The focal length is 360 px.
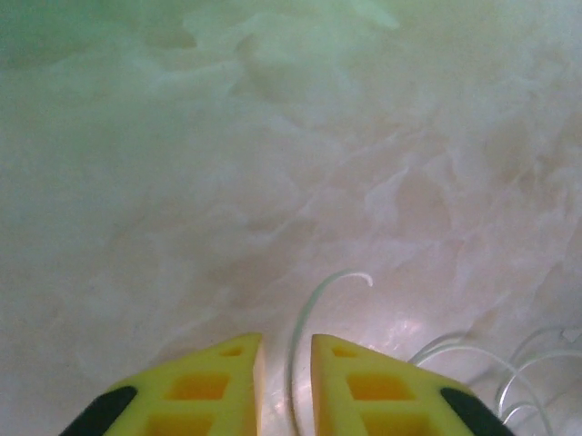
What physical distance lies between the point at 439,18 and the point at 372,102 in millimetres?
42

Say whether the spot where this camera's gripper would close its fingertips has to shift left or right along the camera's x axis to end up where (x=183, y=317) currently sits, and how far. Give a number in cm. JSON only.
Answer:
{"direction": "left", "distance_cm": 3.1}

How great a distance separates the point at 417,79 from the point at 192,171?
84mm

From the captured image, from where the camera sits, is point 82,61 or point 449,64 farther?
point 449,64

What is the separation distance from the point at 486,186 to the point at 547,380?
8.3cm

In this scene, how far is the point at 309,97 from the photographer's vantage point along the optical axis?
4.55 inches

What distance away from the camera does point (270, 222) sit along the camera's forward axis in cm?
11.3

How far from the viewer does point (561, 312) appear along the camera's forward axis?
0.143 meters

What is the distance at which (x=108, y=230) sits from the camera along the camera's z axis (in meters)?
0.101

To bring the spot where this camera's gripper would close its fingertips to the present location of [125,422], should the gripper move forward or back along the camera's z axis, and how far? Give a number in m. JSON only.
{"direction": "back", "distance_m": 0.039}

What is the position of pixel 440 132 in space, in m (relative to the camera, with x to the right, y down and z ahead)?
(0.056, -0.032, 0.128)

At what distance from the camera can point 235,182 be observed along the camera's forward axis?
0.110 m

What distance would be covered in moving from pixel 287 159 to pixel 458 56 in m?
0.076

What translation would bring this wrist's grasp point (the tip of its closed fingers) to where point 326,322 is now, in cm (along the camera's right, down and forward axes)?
(1.3, -0.1, 2.4)

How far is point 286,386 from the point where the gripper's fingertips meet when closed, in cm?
2.8

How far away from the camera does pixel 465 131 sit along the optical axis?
0.131 m

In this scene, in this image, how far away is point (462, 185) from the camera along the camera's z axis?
0.131 m

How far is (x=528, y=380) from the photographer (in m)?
0.140

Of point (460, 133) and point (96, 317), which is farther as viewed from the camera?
point (460, 133)

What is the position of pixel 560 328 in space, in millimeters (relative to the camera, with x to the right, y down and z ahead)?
(112, 44, 143)

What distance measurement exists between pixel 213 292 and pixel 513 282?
0.373 feet

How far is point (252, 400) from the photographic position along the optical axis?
0.069 metres

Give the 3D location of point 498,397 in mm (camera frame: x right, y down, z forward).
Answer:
(82, 68, 136)

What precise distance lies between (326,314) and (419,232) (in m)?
0.044
